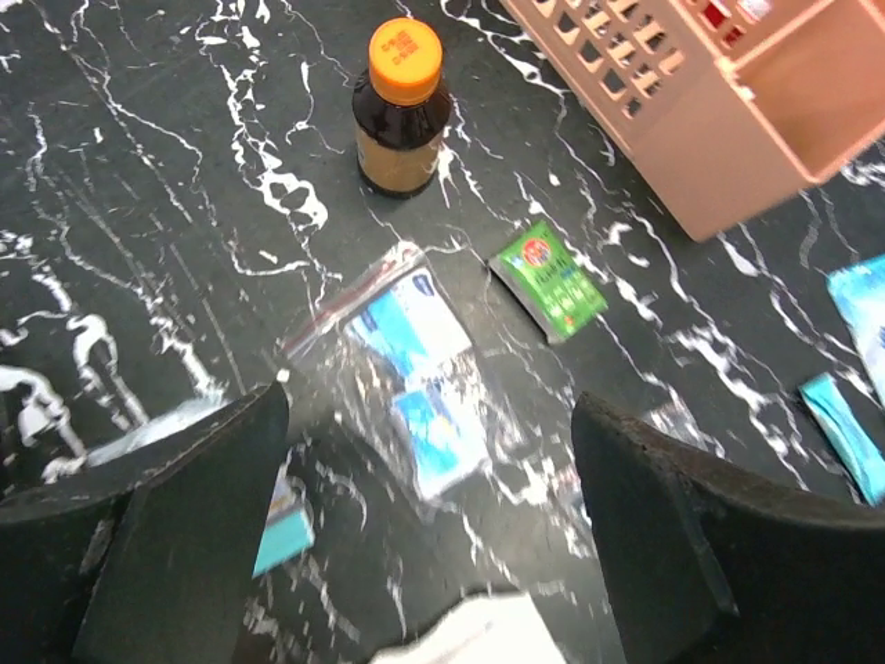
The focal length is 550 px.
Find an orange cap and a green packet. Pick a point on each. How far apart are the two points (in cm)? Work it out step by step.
Orange cap: pixel (404, 47), depth ≈ 21.1 cm
Green packet: pixel (535, 266), depth ≈ 28.5 cm
Offset across the image ≈ 10.0 cm
Depth offset = 28.5 - 21.1 = 7.4 cm
Straight-line distance = sqrt(offset across the image^2 + depth offset^2) = sqrt(10.0^2 + 7.4^2) = 12.4 cm
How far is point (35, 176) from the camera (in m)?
0.286
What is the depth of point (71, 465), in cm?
26.8
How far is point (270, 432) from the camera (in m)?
0.139
